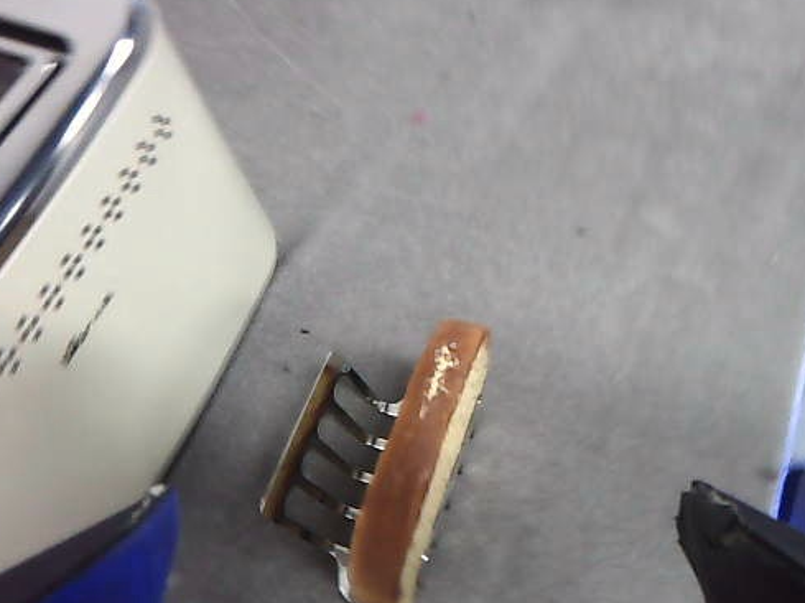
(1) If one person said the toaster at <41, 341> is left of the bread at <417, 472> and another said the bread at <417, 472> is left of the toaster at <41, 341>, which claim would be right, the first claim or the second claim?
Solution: The first claim
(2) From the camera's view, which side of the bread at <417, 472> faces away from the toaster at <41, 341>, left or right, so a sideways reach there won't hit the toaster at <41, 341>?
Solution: Right
